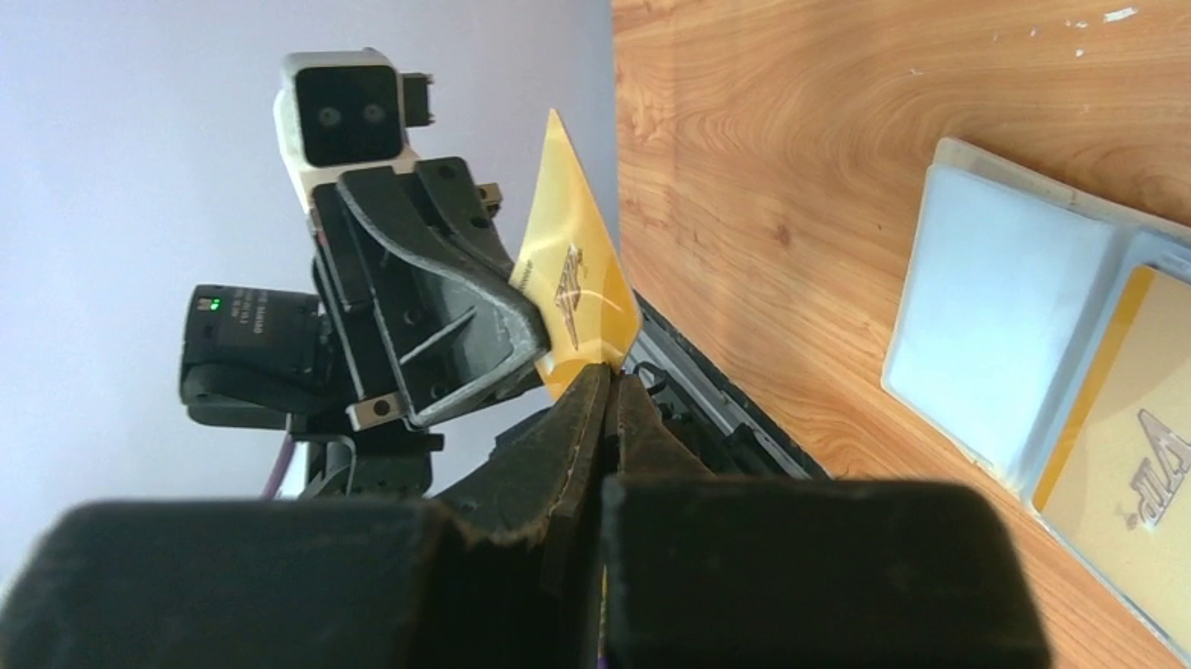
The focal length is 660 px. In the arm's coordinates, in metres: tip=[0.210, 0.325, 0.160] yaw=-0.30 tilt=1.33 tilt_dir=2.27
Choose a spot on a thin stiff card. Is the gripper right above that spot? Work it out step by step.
Thin stiff card: pixel (571, 282)
Going straight down, the gripper lands at: (1080, 317)
Gap right in the image ≈ -0.015 m
Gap up in the image ≈ 0.019 m
Image right, in the arm's axes = (cos(yaw), sin(yaw)) = (cos(-0.30), sin(-0.30)) = (0.955, -0.296)
Image up, in the arm's axes = (-sin(yaw), cos(yaw)) = (0.296, 0.955)
Move = gap right × image right + gap up × image up = -0.015 × (0.955, -0.296) + 0.019 × (0.296, 0.955) = (-0.009, 0.023) m
Goal = tip + move = (0.210, 0.325) + (-0.009, 0.023) = (0.201, 0.348) m
Length of the move = √((-0.009)² + 0.023²) = 0.025 m
Lined up (within 0.02 m)? 0.025 ≥ 0.02, so no
